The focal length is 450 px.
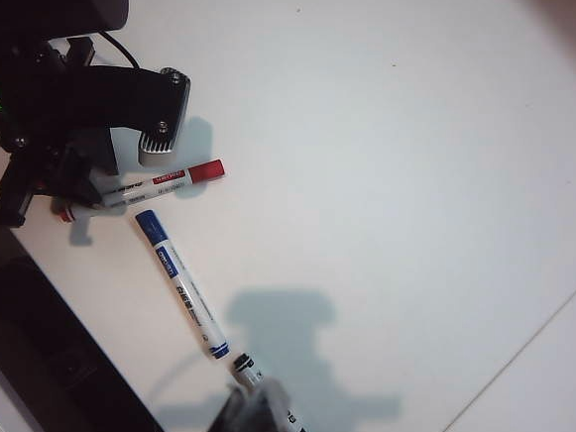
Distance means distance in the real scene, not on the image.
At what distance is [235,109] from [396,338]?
0.271m

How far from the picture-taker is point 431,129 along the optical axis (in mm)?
481

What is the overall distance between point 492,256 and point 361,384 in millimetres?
189

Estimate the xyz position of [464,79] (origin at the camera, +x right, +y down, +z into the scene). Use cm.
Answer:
(19.5, -15.1, 49.9)

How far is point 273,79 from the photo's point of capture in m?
0.460

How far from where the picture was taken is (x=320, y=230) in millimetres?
438

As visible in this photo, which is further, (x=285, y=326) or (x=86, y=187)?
(x=285, y=326)

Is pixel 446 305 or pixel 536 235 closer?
pixel 446 305

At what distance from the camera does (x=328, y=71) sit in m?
0.473

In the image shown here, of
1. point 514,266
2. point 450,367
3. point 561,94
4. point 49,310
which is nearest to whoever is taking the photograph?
point 450,367

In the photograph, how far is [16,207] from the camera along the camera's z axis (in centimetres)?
27.7

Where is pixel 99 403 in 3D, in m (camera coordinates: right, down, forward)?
(-0.375, 0.374, 0.907)

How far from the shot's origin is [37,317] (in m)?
0.921

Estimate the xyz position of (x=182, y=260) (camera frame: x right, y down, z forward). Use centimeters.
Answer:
(-9.5, 4.0, 40.8)

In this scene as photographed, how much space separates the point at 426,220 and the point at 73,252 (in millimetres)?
334

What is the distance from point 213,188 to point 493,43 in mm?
361

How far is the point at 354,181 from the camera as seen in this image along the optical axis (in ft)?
1.489

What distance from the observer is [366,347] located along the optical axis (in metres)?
0.423

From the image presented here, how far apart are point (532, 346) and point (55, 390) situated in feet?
2.687

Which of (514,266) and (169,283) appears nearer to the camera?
(169,283)

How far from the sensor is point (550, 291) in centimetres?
46.7

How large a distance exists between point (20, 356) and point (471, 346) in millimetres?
775

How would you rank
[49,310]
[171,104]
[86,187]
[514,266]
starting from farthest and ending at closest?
[49,310]
[514,266]
[86,187]
[171,104]
